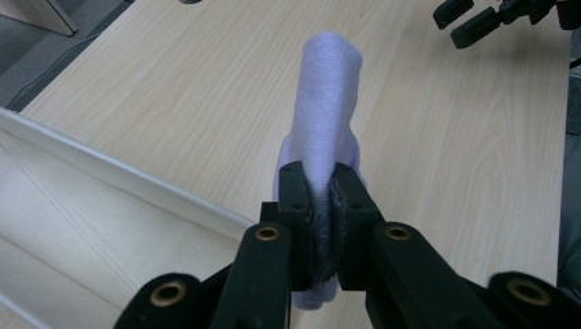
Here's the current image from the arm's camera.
the white box located at (103, 226) to the spot at (496, 22) dist = 43.3 cm
estimated depth of the white box located at (103, 226) = 28.8 cm
the spot at (566, 237) depth from viewpoint = 32.9 cm
depth of the spot at (447, 170) = 29.6 cm
depth reading for the spot at (496, 22) = 28.9 cm
